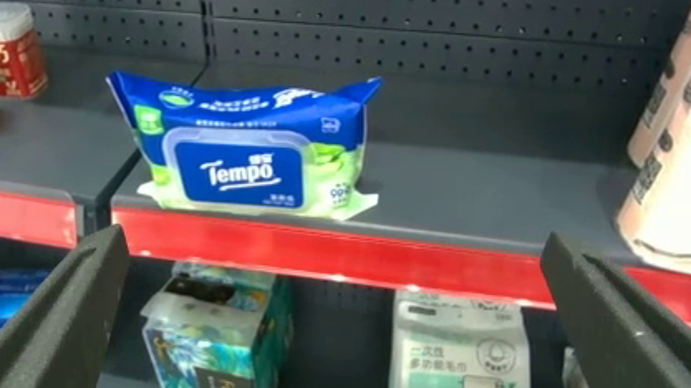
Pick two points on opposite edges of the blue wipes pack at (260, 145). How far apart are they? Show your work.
True size ≈ 16.5 cm
Edge pixels: (138, 142), (363, 148)
Apparent size = √((363 − 138)² + (148 − 142)²) = 225 px
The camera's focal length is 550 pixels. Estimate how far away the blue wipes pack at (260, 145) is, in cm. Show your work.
Distance from the camera = focal length × true size ÷ apparent size = 550 × 16.5 ÷ 225 = 40.3 cm
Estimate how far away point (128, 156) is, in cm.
49.3
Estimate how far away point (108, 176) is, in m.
0.469
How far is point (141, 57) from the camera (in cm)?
66.1
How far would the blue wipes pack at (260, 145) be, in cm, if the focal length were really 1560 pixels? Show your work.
Distance from the camera = focal length × true size ÷ apparent size = 1560 × 16.5 ÷ 225 = 114.4 cm
